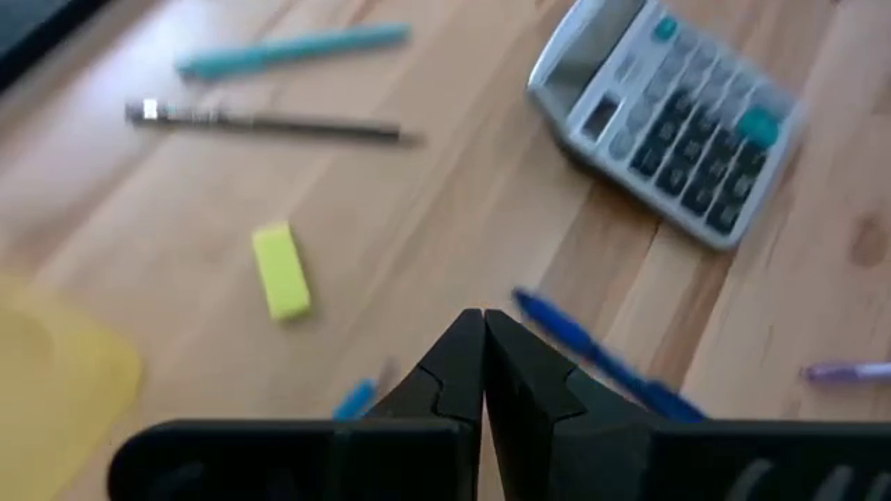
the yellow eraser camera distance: 23 cm.
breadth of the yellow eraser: 2 cm.
